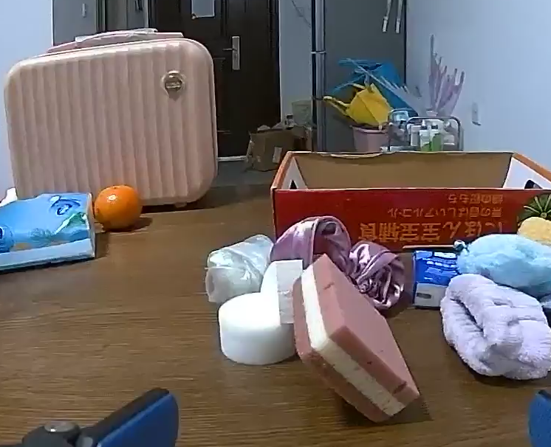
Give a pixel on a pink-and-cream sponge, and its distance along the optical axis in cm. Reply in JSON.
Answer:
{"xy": [355, 344], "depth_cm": 28.7}

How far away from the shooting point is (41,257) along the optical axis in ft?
1.930

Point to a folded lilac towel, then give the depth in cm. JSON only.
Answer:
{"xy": [499, 330], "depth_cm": 32.0}

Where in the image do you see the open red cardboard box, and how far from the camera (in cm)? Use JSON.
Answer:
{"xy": [418, 215], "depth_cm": 55.9}

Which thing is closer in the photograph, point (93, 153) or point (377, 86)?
point (93, 153)

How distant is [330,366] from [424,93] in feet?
9.153

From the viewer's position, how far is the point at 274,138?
4612 millimetres

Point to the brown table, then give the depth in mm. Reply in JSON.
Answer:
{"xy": [63, 341], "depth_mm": 430}

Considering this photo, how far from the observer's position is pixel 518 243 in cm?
37.6

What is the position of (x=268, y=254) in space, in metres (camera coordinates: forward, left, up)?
(0.448, 0.006, -0.025)

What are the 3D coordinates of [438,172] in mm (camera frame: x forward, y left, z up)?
(769, -232, 75)

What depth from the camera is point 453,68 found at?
234.8 centimetres

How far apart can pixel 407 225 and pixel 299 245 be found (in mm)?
191

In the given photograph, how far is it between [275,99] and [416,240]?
466.4 cm

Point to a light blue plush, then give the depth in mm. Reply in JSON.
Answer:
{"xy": [514, 265], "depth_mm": 374}

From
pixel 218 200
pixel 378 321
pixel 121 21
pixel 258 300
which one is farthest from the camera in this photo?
pixel 121 21

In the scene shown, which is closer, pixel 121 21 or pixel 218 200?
pixel 218 200

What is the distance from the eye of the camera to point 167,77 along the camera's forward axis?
723 millimetres

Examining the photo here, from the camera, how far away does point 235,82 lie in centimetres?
502.1

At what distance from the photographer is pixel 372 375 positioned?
0.293 m

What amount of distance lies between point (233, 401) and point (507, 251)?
22.0cm

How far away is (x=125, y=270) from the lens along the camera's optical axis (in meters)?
0.573
